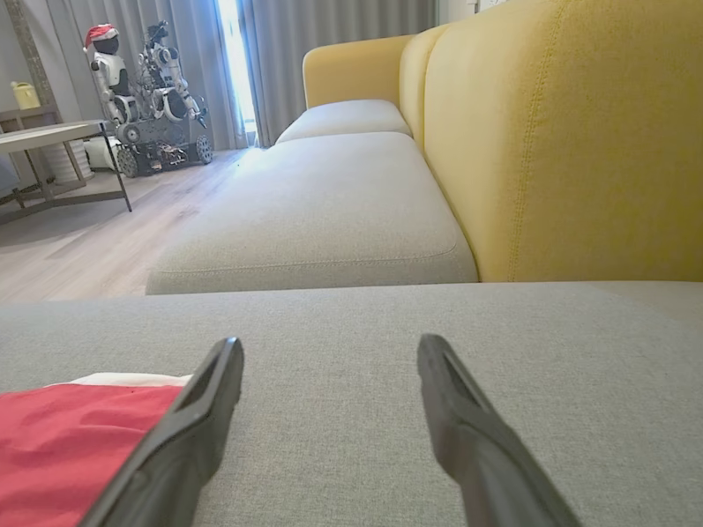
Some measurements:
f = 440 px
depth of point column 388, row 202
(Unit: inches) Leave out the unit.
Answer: 33.6
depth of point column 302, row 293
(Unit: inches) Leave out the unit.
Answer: 20.4
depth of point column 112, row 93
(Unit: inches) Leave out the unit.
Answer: 133.4
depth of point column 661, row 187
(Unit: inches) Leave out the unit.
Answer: 22.1
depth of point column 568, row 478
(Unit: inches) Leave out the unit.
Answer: 9.8
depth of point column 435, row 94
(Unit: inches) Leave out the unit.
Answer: 51.8
